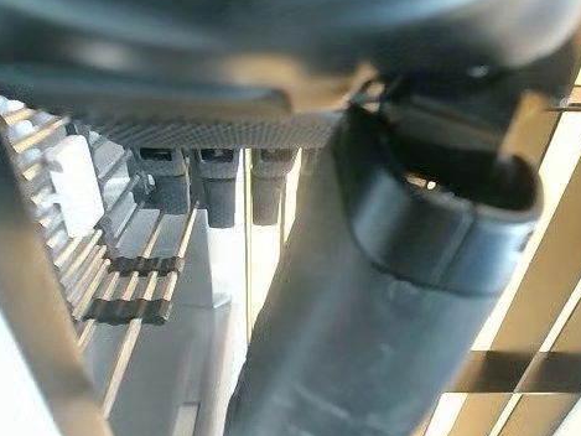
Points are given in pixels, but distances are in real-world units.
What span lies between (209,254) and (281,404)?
0.545 m

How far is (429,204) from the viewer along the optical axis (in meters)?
0.049

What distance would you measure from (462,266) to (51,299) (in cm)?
7.4

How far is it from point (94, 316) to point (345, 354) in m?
0.244

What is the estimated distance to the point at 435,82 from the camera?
0.056 meters

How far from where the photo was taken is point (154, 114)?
6.7 cm

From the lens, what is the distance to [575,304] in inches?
34.56

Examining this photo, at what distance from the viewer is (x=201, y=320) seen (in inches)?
23.35

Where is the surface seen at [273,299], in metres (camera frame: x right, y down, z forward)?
(-0.003, 0.015, 0.069)

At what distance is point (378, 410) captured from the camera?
6.1 cm

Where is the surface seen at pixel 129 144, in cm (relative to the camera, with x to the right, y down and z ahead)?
(-3.7, -1.7, 8.6)

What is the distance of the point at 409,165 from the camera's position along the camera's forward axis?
2.26 inches

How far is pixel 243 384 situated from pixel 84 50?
6.7 cm

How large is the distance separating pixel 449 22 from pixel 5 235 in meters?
0.072

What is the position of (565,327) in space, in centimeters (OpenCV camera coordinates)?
(64.2, 25.9, 89.9)

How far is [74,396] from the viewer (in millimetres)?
73

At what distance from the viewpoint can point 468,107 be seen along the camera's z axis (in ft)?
0.179

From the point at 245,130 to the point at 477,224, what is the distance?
0.049 meters
